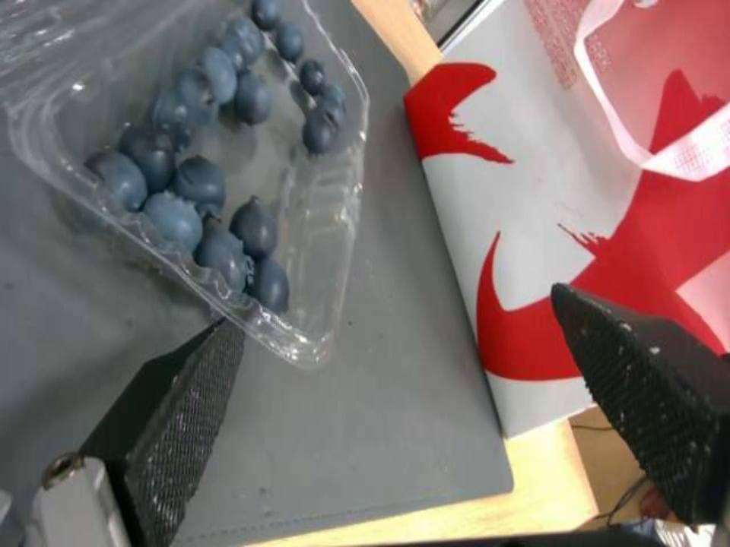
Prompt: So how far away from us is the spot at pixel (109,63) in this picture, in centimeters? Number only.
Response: 14.9

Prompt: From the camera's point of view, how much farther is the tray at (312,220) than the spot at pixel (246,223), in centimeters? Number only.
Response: 5.4

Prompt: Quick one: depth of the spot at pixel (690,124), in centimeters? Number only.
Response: 24.3

